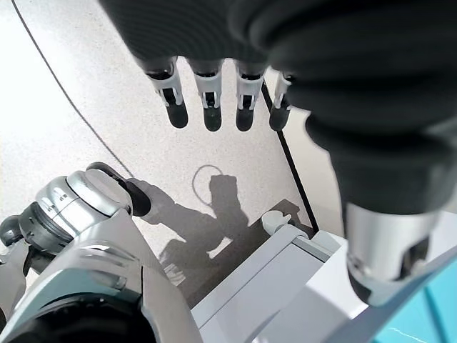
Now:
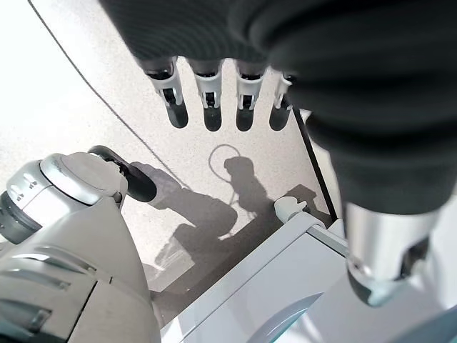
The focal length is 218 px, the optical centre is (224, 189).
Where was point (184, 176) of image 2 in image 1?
[177, 191]
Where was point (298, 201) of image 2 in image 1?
[283, 215]
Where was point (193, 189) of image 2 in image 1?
[184, 205]
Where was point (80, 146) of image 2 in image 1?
[78, 162]
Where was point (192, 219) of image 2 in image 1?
[183, 233]
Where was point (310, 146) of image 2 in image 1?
[293, 163]
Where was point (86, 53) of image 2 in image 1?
[88, 78]
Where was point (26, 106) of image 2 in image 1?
[28, 125]
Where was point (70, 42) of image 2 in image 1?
[74, 68]
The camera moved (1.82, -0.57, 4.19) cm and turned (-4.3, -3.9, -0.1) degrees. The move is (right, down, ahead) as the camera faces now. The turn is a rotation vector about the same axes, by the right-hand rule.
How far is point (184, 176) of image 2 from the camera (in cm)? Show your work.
Same point in image 1: (177, 191)
Lens distortion: small
Corrected for the turn = (177, 191) rotated by (4.3, 3.9, 0.1) degrees = (192, 175)
Shift in x = 192 - 184 = 8 px, too small to triangulate
Depth ≈ 65.0 cm
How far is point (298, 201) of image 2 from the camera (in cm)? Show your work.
Same point in image 1: (283, 215)
Lens distortion: small
Corrected for the turn = (283, 215) rotated by (4.3, 3.9, 0.1) degrees = (299, 199)
Shift in y = 199 - 201 = -2 px, too small to triangulate
Depth ≈ 81.3 cm
